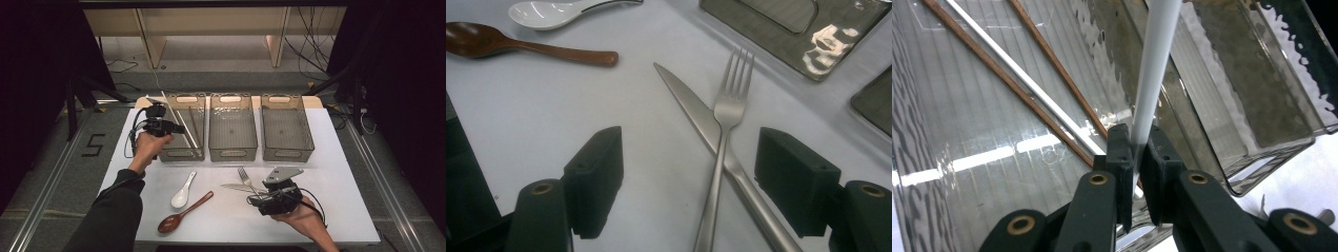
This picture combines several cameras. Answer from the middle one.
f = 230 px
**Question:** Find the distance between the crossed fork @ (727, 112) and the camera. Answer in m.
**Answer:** 0.187 meters

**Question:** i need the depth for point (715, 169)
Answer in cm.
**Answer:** 16.5 centimeters

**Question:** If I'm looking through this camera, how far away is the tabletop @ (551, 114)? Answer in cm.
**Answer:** 19.4 centimeters

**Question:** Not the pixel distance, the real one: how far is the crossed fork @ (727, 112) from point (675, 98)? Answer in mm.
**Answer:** 45 millimeters

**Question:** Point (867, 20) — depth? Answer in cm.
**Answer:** 14.5 centimeters

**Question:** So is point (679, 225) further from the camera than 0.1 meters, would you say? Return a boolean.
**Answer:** True

